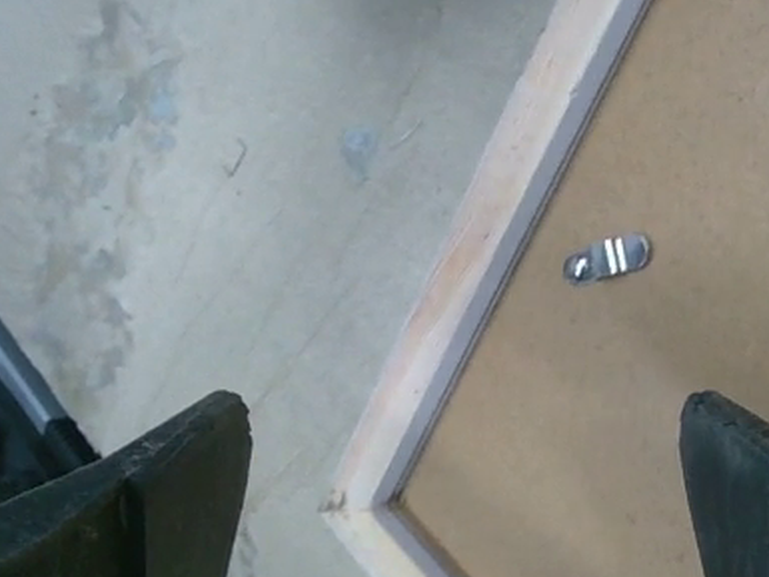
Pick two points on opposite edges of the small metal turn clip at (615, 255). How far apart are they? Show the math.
Real span: about 2.0 cm
Edges: (564, 269), (650, 247)
Apparent span = sqrt((650 - 564)^2 + (269 - 247)^2) = 89 px
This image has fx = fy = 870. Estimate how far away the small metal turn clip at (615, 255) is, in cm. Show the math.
Distance = focal length * real span / apparent span = 870 * 2.0 / 89 = 19.6 cm
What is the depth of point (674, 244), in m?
0.180
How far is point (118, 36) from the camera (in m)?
0.335
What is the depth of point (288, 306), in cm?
27.8
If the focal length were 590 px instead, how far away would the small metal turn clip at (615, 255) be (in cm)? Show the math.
Distance = focal length * real span / apparent span = 590 * 2.0 / 89 = 13.3 cm
